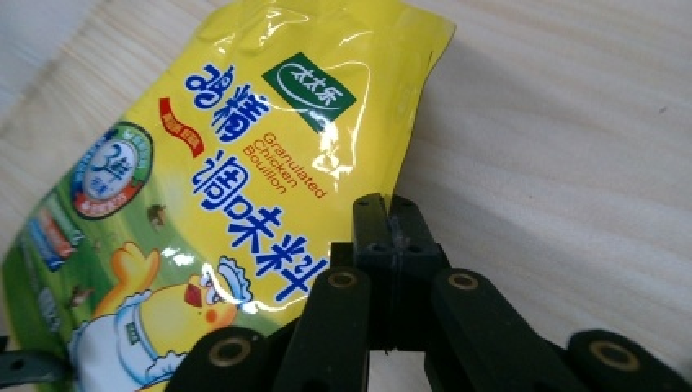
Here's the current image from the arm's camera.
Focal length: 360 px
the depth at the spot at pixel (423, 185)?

5.0 in from the camera.

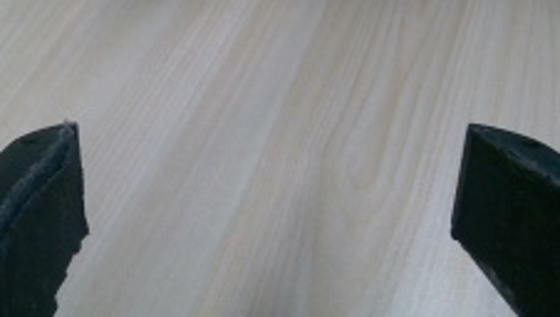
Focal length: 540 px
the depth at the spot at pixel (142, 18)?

8.6 in from the camera.

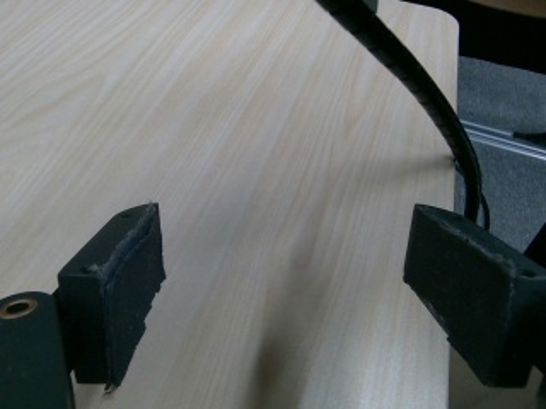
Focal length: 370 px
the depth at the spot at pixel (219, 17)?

12.0 in from the camera.

